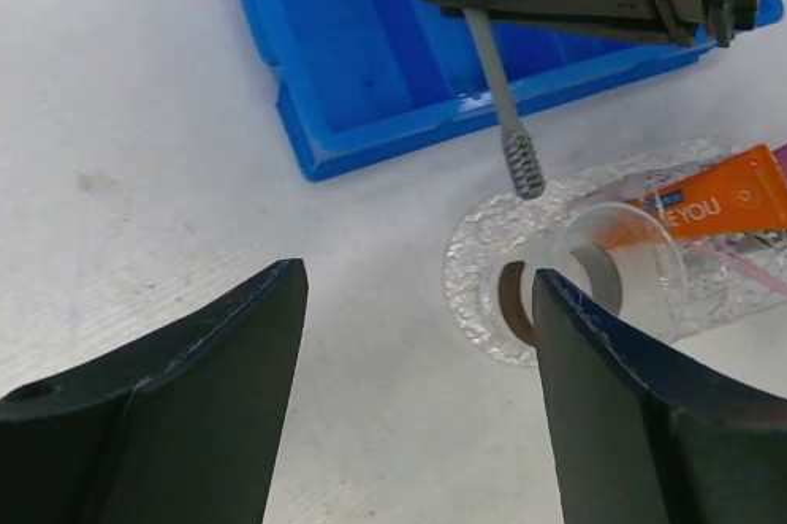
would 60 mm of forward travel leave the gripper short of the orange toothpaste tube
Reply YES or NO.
YES
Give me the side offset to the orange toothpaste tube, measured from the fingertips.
161 mm right
